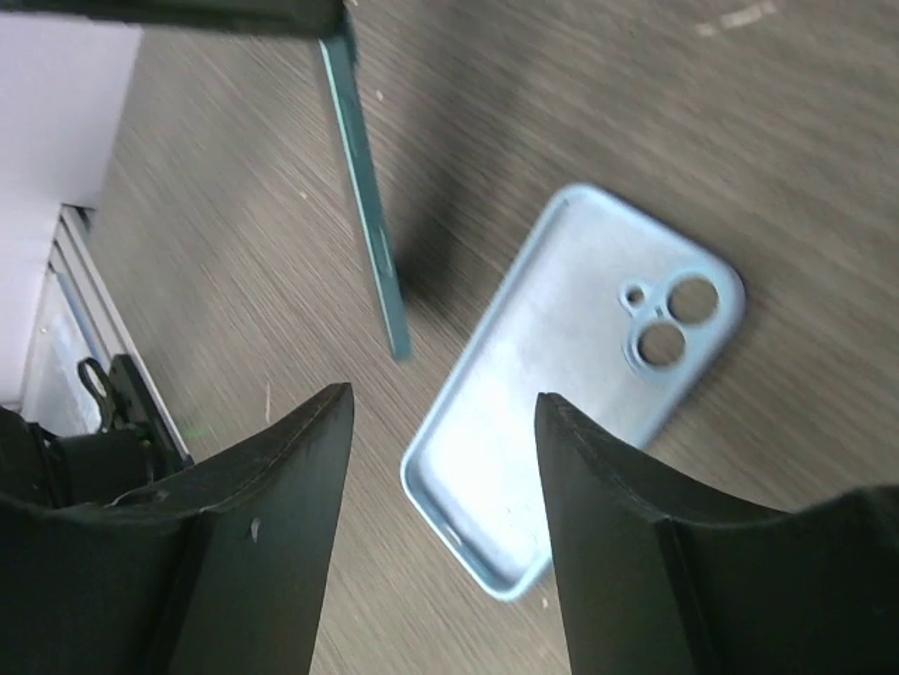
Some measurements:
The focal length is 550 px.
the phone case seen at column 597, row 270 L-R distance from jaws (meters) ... right by 0.054
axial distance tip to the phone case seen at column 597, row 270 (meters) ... 0.062
